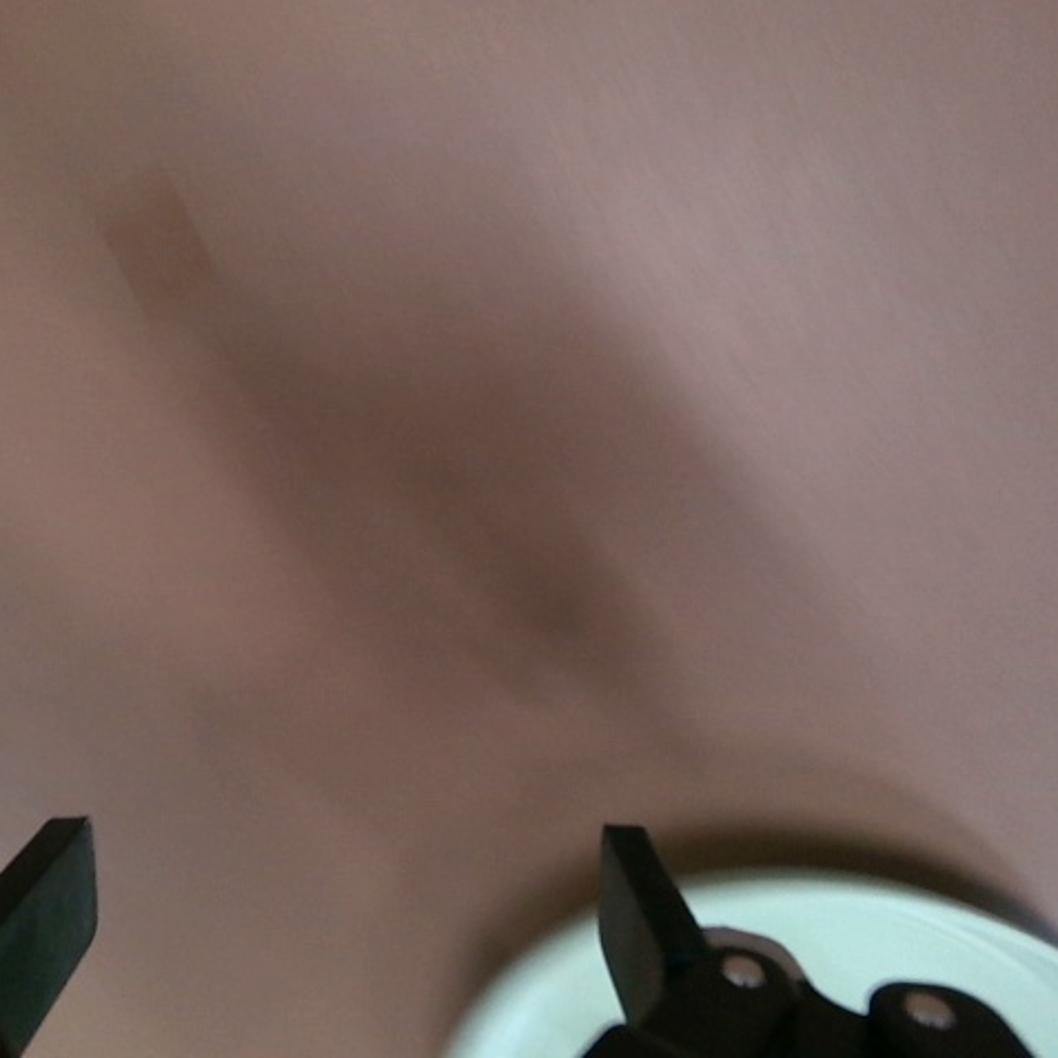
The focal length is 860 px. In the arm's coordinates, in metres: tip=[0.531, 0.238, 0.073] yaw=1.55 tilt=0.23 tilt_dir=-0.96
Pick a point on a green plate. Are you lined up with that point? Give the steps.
Green plate: at (848, 968)
Spot straight below the gripper: (419, 676)
Offset right in the image ≈ 0.118 m
Offset up in the image ≈ -0.077 m
Image right, in the arm's axes = (cos(yaw), sin(yaw)) = (cos(1.55), sin(1.55)) = (0.021, 1.000)
Image up, in the arm's axes = (-sin(yaw), cos(yaw)) = (-1.000, 0.021)
Move = offset right * image right + offset up * image up = 0.118 * (0.021, 1.000) + (-0.077) * (-1.000, 0.021) = (0.079, 0.116) m
New position = tip + move = (0.531, 0.238) + (0.079, 0.116) = (0.610, 0.354) m
Length of the move = sqrt(0.079^2 + 0.116^2) = 0.140 m
Lined up (within 0.02 m)? 0.140 >= 0.02, so no
